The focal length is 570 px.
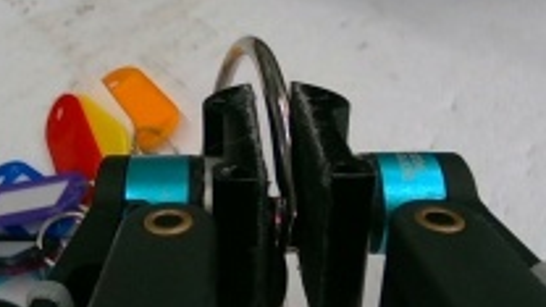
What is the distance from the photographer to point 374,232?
8.9 centimetres

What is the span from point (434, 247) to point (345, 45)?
0.157 metres

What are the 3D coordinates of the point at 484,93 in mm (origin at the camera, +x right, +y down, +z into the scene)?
(70, -20, 198)

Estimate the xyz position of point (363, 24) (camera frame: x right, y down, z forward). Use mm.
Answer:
(35, -50, 227)

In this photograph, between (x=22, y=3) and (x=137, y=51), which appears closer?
(x=137, y=51)

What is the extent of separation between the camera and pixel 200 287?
0.063 meters

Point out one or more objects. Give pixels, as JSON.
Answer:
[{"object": "metal ring", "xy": [279, 111]}]

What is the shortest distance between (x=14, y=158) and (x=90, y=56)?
5.6 cm

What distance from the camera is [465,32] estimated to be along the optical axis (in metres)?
0.218

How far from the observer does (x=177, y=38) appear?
0.772 ft

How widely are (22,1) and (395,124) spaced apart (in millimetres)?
188

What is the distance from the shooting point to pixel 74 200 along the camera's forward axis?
0.548 ft

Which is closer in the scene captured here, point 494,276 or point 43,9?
point 494,276

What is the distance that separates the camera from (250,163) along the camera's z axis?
0.090m

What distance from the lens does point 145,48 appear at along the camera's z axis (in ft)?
0.764

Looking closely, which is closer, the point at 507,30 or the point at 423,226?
the point at 423,226

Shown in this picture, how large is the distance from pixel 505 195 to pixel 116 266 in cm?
13.7

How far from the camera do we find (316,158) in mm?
92
